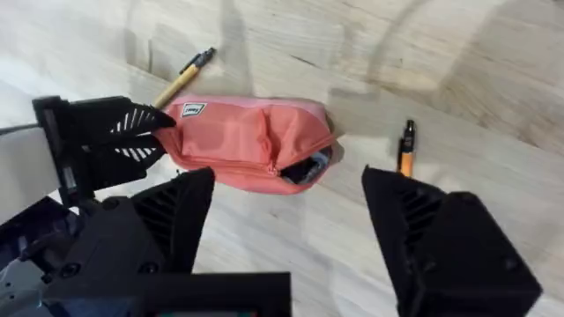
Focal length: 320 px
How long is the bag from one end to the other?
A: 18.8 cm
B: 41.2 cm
A
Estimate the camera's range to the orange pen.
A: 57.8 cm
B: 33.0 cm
B
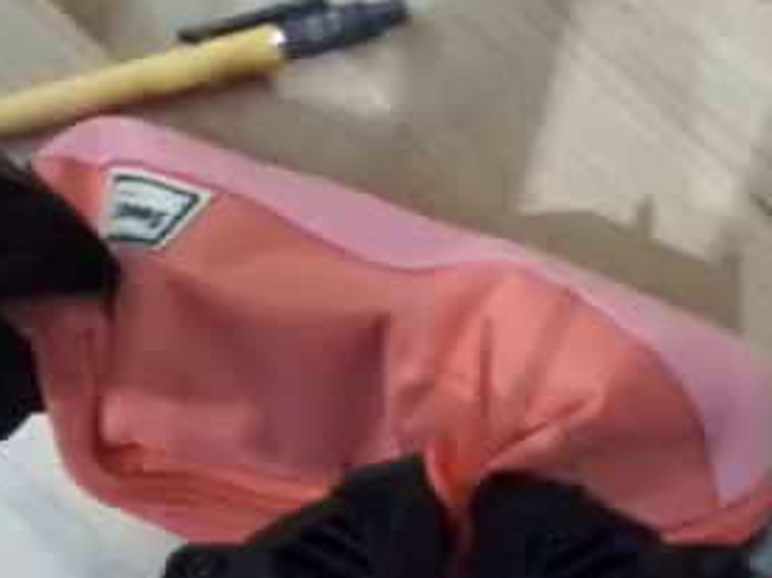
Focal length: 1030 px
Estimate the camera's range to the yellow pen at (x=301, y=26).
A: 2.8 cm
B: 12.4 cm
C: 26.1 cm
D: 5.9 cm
C
